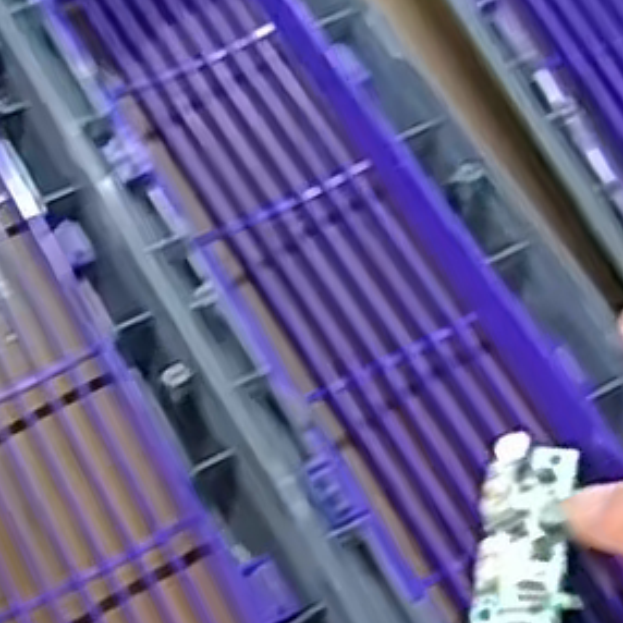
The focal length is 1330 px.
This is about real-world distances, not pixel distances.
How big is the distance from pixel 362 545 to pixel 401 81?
0.120 metres

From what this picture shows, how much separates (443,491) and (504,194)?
0.235 feet

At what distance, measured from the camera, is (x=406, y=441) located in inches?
11.67

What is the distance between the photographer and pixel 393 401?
0.990 feet

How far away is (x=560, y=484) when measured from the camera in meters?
0.286

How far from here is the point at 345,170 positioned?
0.334m

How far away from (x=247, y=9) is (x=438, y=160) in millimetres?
73

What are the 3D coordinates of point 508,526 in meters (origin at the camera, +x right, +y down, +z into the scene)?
(0.042, 0.046, 0.282)

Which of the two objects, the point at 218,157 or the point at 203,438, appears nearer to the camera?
the point at 203,438

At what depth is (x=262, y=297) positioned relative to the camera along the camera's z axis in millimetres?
312

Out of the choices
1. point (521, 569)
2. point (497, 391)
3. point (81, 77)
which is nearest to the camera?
point (521, 569)

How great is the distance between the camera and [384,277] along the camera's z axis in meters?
0.320

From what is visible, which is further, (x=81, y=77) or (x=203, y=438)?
(x=81, y=77)

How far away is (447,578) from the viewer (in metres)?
0.280

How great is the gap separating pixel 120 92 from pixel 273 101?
3.9 cm

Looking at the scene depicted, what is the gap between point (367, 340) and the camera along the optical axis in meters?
0.309

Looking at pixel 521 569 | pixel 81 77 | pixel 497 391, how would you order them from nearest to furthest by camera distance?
pixel 521 569, pixel 497 391, pixel 81 77

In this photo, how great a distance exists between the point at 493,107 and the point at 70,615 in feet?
0.509

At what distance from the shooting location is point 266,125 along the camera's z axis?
0.341m

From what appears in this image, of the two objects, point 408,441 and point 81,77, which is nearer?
point 408,441

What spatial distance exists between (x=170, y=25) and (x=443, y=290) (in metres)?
0.106

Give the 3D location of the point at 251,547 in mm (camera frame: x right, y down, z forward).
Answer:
(-13, 52, 293)

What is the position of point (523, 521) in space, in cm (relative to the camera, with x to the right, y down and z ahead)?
(4.5, 4.5, 28.2)
